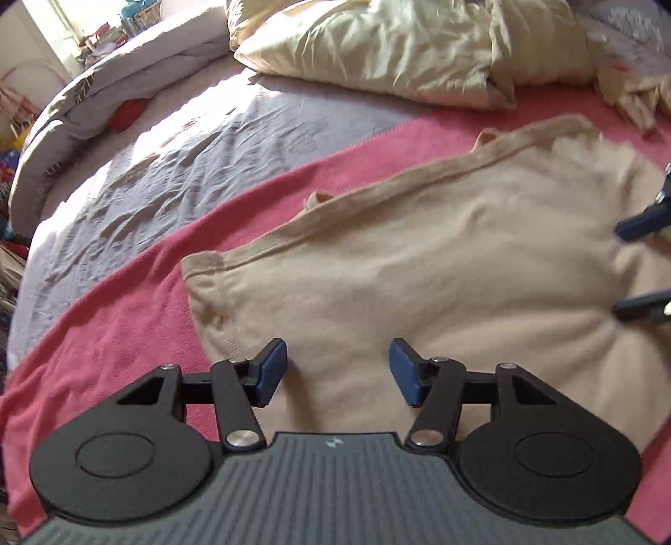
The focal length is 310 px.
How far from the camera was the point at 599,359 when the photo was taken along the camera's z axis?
0.412 ft

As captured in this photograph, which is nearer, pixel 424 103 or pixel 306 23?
pixel 424 103

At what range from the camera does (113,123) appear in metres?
0.517

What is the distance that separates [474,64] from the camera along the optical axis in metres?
0.248

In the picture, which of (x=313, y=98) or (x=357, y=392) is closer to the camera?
(x=357, y=392)

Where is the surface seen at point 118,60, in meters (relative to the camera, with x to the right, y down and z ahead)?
(-0.502, -0.489, 0.458)

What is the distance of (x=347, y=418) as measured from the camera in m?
0.147

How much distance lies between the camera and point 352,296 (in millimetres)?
183

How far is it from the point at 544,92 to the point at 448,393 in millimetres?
401

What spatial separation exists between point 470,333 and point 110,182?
526mm

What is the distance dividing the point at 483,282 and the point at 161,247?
264mm

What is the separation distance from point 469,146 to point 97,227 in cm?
46.4

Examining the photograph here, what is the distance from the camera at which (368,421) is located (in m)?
0.145

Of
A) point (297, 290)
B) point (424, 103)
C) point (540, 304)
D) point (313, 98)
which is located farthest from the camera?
point (313, 98)

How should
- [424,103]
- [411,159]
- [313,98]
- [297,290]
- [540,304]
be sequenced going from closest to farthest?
[540,304] < [297,290] < [411,159] < [424,103] < [313,98]

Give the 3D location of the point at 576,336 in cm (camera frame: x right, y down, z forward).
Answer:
(13.4, 3.5, 13.5)

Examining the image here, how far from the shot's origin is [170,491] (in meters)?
0.040

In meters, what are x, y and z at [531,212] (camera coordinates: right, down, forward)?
(0.138, -0.043, 0.188)

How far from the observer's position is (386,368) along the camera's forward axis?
157 millimetres

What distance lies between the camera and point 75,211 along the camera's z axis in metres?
0.396

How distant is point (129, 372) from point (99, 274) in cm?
15.4

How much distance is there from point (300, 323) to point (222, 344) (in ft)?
0.170

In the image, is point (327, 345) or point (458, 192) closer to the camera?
point (327, 345)
